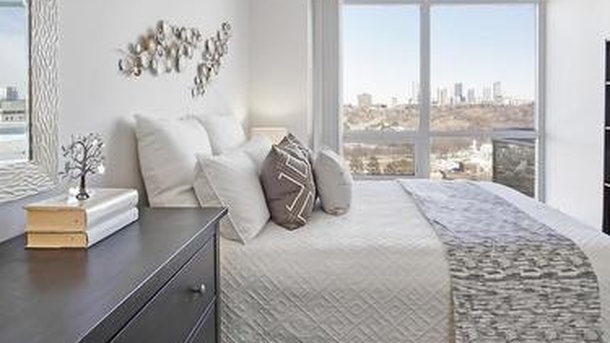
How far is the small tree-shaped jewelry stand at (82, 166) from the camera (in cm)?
132.5
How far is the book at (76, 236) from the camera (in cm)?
105.2
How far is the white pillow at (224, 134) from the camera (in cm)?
251.1
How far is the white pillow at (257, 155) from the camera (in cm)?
231.2
